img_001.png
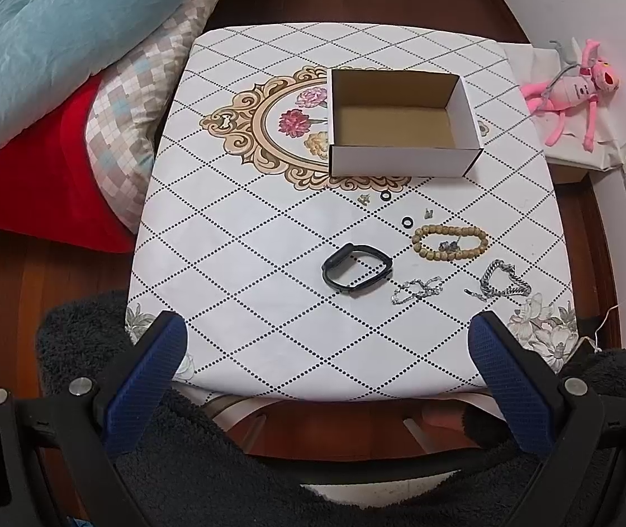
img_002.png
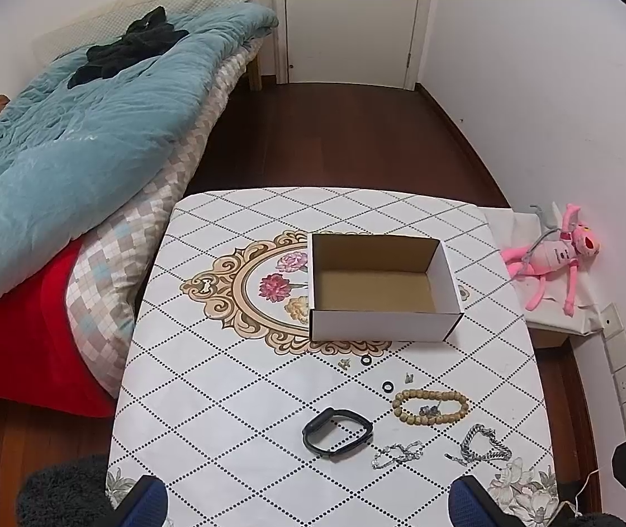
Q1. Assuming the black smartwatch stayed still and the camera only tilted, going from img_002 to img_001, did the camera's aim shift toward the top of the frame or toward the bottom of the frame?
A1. Toward the bottom of the frame

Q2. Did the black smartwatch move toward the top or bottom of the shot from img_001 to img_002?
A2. Bottom

